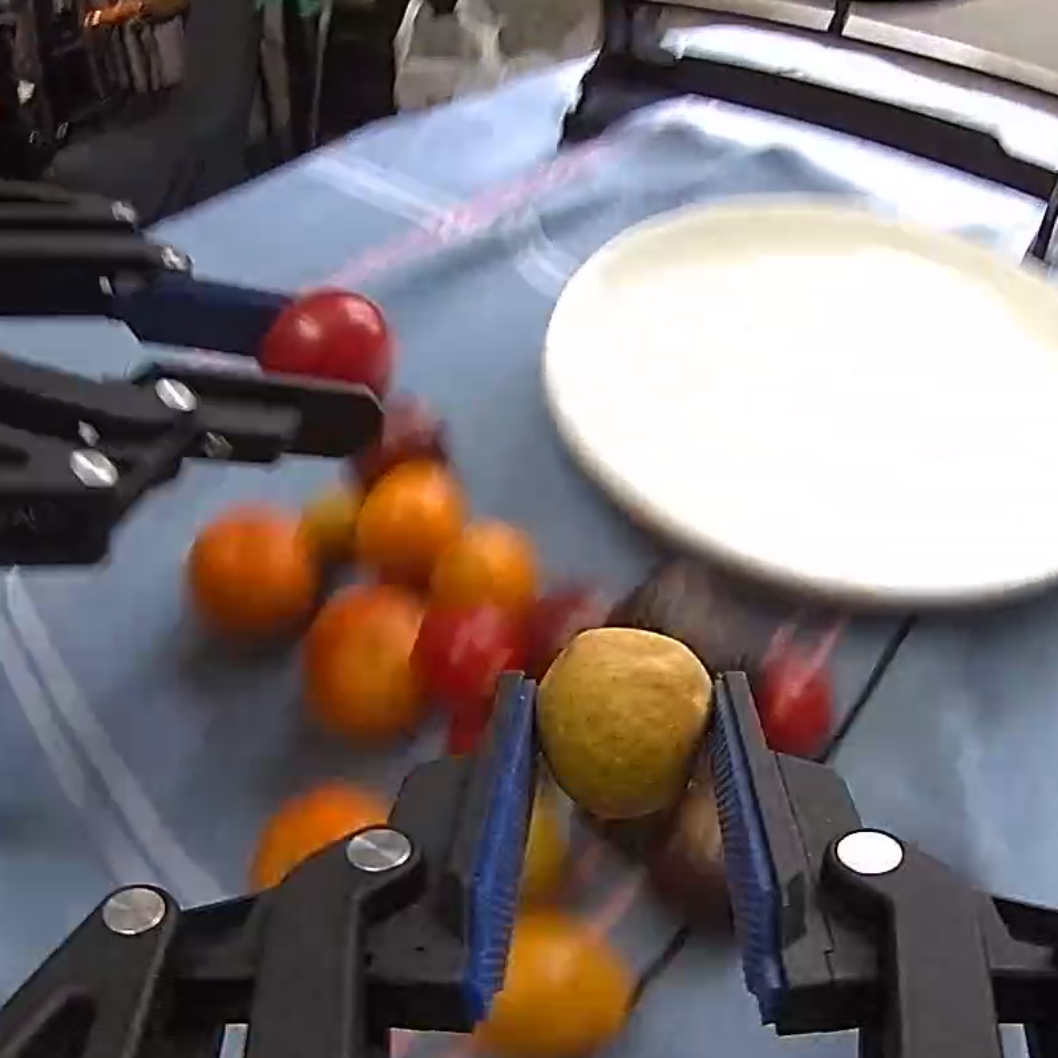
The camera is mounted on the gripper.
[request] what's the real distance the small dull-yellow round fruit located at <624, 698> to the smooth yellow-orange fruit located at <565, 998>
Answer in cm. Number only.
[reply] 9.3
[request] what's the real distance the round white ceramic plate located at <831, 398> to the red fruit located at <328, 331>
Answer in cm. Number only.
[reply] 22.5
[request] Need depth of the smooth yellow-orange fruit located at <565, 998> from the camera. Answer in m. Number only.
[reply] 0.152
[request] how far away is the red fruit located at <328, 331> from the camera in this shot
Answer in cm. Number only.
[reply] 16.6
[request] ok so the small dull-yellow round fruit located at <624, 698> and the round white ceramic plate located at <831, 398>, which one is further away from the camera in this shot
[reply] round white ceramic plate
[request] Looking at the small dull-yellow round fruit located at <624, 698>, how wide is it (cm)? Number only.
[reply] 2.3
